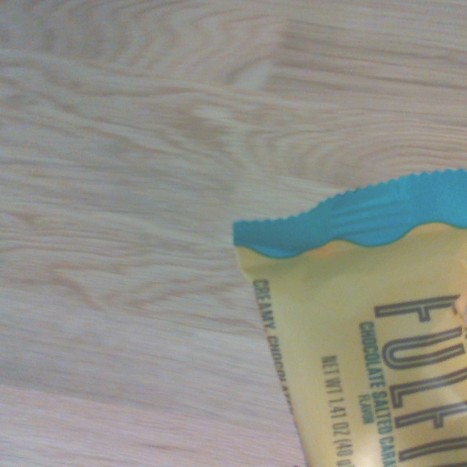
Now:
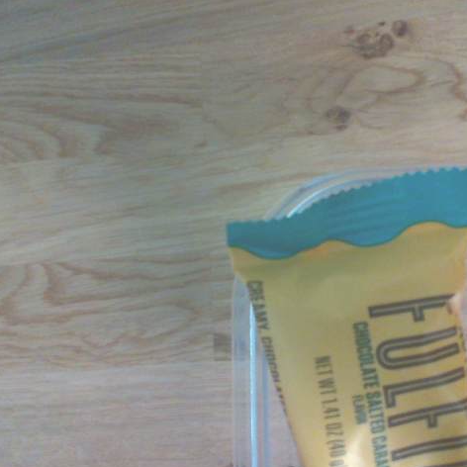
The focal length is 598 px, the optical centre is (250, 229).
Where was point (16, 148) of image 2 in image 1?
out of view
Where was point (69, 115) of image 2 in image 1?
out of view
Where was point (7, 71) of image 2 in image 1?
out of view
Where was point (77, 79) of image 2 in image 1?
out of view
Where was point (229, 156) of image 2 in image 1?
out of view
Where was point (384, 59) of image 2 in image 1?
out of view
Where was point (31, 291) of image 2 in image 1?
out of view
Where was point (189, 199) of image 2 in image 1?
out of view
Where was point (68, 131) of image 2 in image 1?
out of view
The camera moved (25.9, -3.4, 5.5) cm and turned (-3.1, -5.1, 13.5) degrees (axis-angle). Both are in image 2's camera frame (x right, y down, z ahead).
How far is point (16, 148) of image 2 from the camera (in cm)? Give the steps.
Same point in image 1: out of view, so can't triangulate
Depth ≈ 27.1 cm
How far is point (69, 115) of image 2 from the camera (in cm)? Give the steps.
Same point in image 1: out of view, so can't triangulate
Depth ≈ 26.7 cm
